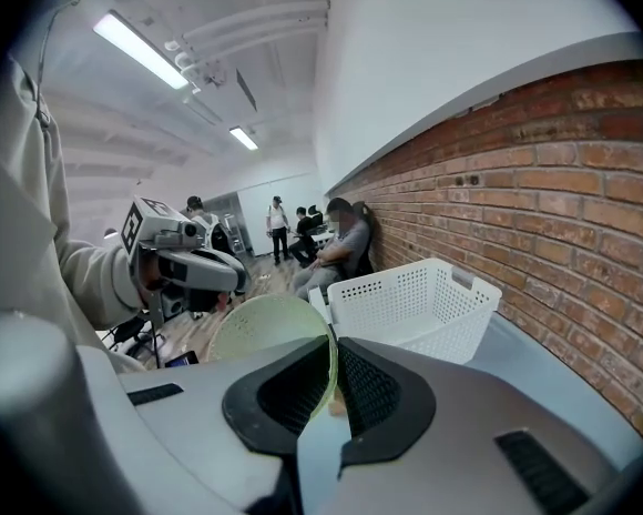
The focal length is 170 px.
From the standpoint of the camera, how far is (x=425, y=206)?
2.378 ft

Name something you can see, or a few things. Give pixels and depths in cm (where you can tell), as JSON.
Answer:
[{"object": "white basket", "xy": [421, 301], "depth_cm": 49.2}, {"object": "pale green cup", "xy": [272, 325]}]

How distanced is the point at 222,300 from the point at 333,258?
46.89 inches

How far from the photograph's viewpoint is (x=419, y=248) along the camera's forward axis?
85.7 centimetres

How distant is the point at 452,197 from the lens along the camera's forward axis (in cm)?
52.7

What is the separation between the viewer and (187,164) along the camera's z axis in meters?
3.866

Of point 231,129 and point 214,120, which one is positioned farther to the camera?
point 231,129

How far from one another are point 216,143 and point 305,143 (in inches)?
92.25

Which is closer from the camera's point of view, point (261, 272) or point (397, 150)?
point (397, 150)

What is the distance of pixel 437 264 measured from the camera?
17.35 inches

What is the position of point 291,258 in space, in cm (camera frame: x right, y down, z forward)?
(-78.4, 1.5, 425.4)

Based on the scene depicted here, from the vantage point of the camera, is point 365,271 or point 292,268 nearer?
point 365,271

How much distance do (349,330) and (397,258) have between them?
858mm

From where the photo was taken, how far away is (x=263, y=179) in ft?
14.019

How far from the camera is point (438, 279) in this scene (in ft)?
1.449

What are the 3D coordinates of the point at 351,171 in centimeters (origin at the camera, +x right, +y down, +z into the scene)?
(27.0, -78.3, 140.0)

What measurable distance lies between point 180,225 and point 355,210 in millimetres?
1385

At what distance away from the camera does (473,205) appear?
0.438 meters
